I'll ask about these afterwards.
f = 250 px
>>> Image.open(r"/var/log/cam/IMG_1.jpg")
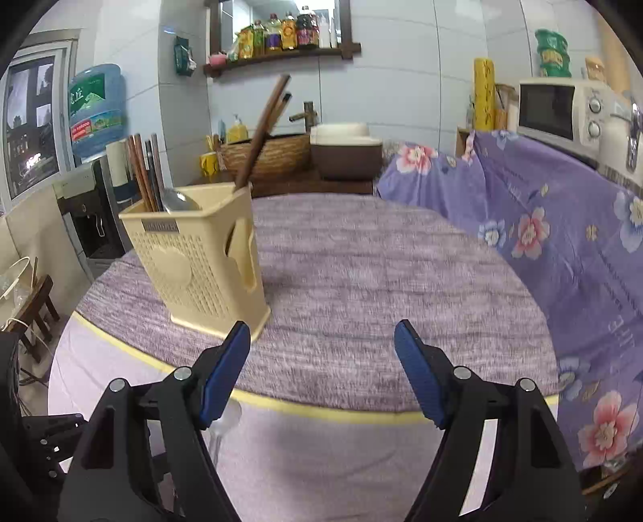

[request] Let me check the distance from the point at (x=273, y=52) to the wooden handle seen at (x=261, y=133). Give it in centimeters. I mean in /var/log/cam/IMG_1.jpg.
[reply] 105.7 cm
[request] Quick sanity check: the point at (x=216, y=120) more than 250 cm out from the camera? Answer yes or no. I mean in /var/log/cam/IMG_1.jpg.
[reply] No
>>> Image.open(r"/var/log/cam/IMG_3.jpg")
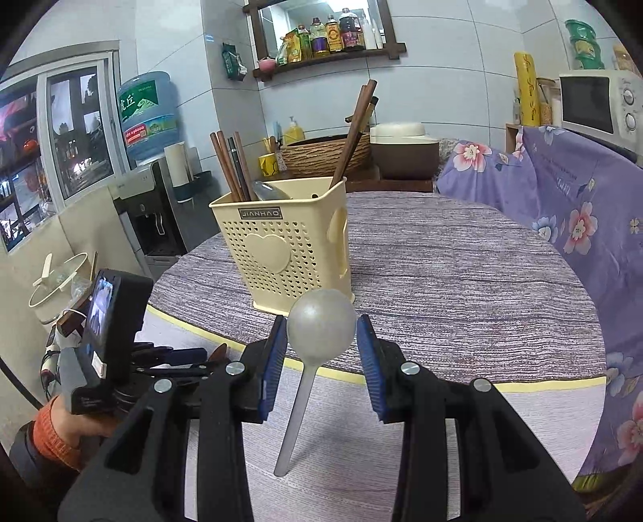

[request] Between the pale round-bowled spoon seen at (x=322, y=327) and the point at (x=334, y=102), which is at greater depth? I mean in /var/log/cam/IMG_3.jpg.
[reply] The point at (x=334, y=102)
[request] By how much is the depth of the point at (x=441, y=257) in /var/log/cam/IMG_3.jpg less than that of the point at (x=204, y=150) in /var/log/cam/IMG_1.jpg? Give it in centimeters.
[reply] 71.4 cm
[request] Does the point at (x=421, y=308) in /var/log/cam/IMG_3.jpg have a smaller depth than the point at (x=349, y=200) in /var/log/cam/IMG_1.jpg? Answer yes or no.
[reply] Yes
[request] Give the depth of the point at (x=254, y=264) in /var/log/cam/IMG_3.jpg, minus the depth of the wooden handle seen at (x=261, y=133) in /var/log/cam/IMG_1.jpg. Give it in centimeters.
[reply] 9.5 cm
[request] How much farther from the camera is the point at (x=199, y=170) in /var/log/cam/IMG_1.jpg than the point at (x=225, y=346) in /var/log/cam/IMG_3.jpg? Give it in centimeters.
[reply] 78.4 cm
